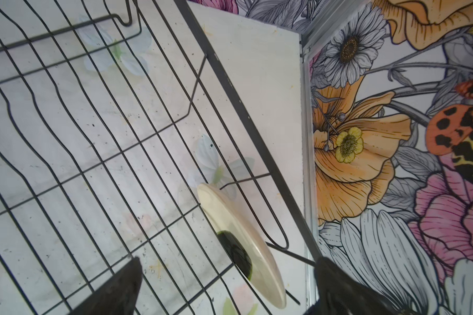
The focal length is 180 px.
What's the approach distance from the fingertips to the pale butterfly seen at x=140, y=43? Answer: 27.3 centimetres
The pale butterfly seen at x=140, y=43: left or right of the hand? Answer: Left
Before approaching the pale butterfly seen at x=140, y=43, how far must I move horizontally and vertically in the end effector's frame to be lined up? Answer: 13.7 centimetres to the left, 12.6 centimetres up
